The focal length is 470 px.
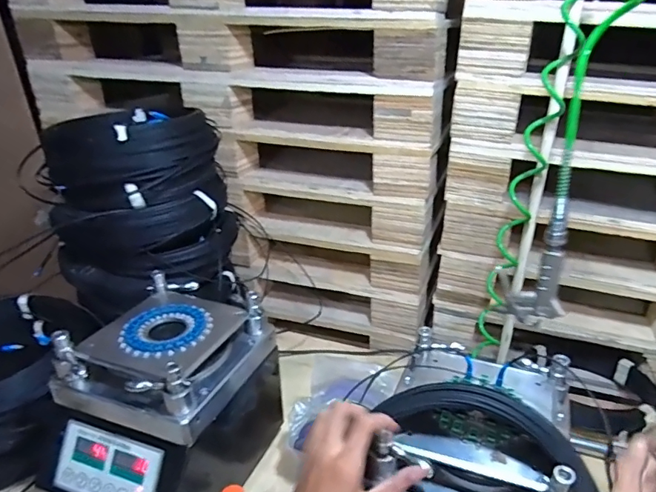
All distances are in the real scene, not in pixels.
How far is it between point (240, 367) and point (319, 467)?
281mm

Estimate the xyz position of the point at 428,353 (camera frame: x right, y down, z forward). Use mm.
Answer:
(138, 147, 619)

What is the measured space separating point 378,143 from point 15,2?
0.991m

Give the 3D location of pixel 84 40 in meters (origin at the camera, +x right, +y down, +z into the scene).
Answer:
(-0.605, -0.517, 1.272)

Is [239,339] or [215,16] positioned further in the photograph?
[215,16]

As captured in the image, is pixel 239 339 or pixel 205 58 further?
pixel 205 58

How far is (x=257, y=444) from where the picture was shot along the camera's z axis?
2.849 feet

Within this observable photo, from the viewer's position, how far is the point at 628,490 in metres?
0.352

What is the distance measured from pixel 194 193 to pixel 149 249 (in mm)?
139

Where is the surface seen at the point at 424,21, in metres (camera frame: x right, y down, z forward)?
(0.181, -0.411, 0.855)

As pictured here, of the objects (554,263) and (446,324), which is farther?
(446,324)

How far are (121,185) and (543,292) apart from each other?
742 mm

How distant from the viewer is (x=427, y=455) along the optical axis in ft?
1.541

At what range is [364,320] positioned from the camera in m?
1.191

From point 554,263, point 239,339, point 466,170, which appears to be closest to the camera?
point 554,263

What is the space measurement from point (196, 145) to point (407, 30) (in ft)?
1.528

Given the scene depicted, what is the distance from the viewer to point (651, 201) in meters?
0.960

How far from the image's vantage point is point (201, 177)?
3.278 ft

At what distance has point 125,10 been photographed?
1.120 m

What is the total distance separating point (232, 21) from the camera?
101.9 cm

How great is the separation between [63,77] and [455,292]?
1.118m

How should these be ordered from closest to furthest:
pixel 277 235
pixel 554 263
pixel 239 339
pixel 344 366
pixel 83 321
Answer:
pixel 554 263 → pixel 239 339 → pixel 344 366 → pixel 83 321 → pixel 277 235

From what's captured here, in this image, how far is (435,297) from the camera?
1046 mm
